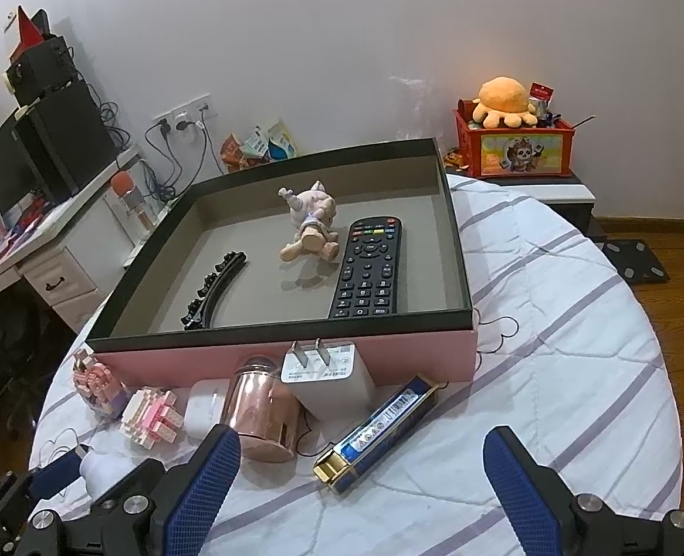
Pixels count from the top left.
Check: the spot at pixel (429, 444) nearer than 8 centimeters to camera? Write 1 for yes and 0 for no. 0
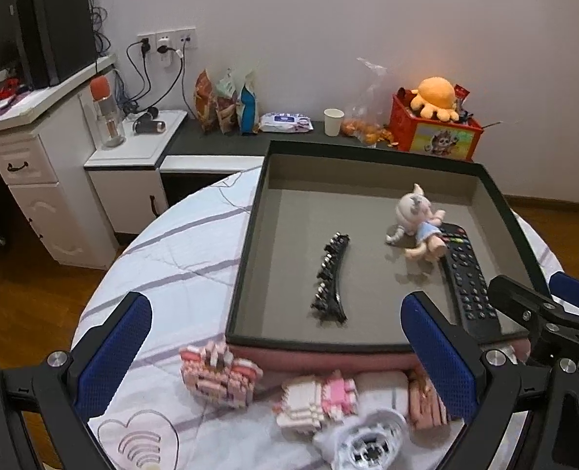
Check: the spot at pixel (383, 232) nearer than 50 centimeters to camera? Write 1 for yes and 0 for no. 1
